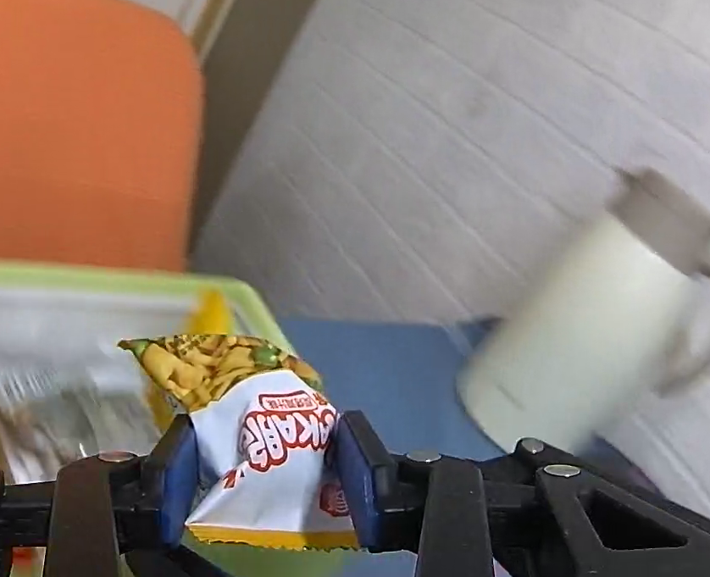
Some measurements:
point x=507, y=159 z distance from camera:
0.708 m
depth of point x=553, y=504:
0.086 m
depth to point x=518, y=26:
0.701 m
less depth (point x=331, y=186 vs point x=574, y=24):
point x=574, y=24
